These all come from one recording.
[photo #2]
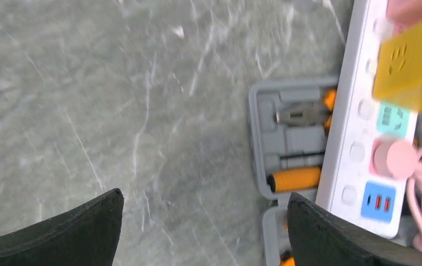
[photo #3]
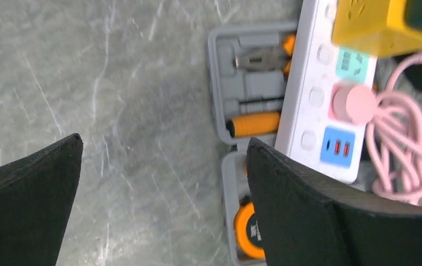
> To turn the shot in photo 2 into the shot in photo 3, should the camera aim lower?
Yes
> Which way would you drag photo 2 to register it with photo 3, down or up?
Up
